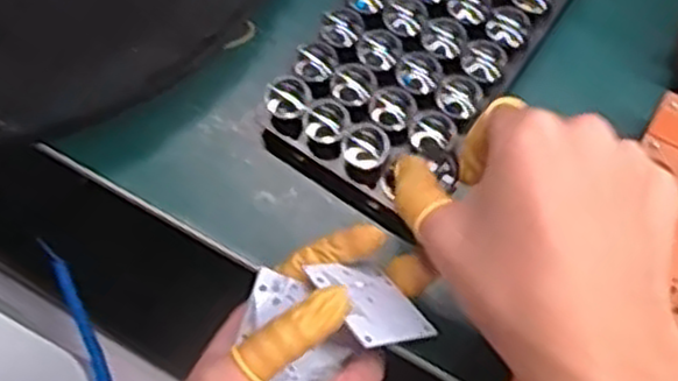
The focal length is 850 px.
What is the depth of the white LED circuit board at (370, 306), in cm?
35.4
